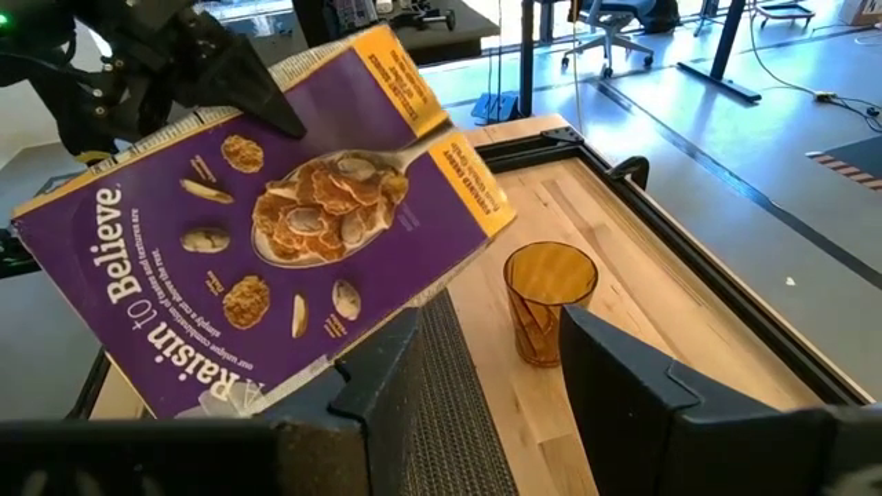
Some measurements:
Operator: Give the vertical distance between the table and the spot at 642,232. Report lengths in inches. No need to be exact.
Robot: 0in
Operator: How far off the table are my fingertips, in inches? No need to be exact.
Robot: 13in
